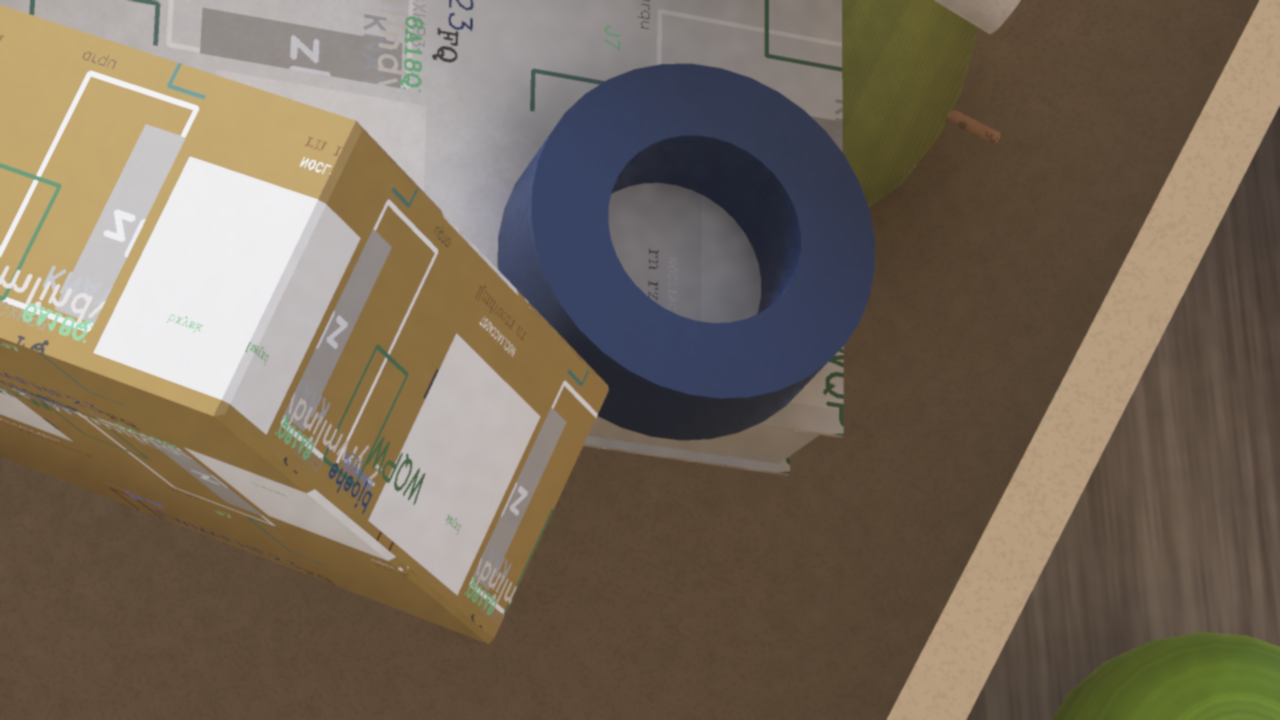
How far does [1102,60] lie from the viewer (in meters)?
0.82

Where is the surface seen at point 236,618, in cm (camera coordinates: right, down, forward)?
(-7.3, 4.7, 76.1)

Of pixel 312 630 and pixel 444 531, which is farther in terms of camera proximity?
pixel 312 630

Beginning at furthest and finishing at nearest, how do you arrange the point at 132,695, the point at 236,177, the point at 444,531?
the point at 132,695
the point at 444,531
the point at 236,177

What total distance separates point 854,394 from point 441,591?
0.26 meters

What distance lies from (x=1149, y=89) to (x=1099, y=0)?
0.068 ft

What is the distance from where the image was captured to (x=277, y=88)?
667 millimetres

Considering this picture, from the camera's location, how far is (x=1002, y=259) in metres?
0.80

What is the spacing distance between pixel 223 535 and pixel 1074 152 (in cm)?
28.7

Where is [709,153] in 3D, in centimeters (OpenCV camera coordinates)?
(1.1, -3.3, 67.5)

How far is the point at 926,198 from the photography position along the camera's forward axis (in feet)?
2.64

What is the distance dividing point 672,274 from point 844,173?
33 millimetres

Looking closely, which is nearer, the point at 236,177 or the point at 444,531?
the point at 236,177

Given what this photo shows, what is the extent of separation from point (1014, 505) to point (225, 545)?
0.822 ft

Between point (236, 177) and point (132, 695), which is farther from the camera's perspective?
point (132, 695)

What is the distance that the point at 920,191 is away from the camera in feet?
2.64

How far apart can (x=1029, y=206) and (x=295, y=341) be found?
1.110ft

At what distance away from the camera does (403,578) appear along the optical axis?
21.00 inches

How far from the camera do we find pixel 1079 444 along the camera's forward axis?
0.55 m

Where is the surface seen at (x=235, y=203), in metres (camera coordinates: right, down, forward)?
(-0.047, -0.018, 0.488)

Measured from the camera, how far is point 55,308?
49.1 centimetres

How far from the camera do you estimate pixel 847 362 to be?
0.79 meters

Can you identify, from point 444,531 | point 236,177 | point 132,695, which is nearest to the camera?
point 236,177
